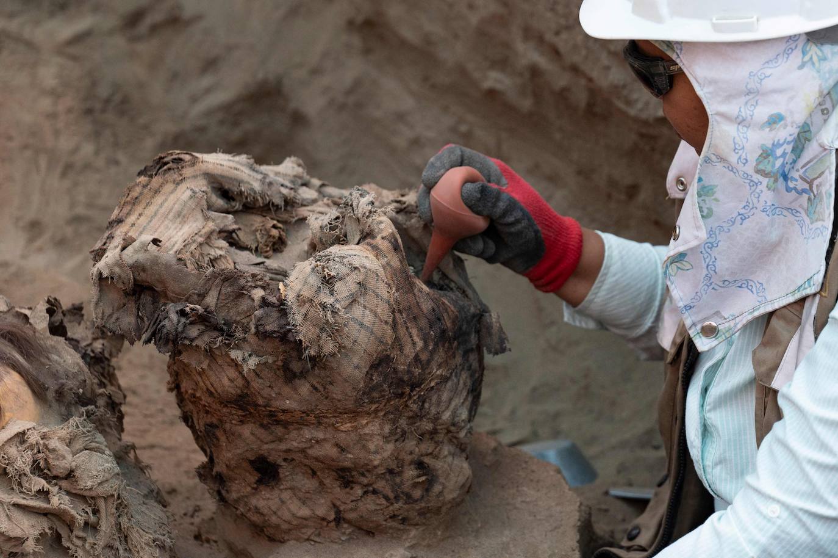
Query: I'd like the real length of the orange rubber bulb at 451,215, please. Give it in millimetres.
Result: 116 mm
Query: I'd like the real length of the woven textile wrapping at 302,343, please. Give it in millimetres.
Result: 418 mm
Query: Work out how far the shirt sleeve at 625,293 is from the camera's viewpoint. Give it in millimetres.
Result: 1382 mm
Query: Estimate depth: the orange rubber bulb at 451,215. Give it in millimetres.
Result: 1233 mm
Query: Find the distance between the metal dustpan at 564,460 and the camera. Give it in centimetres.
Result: 168.7 cm
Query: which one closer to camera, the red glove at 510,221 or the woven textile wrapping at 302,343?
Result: the woven textile wrapping
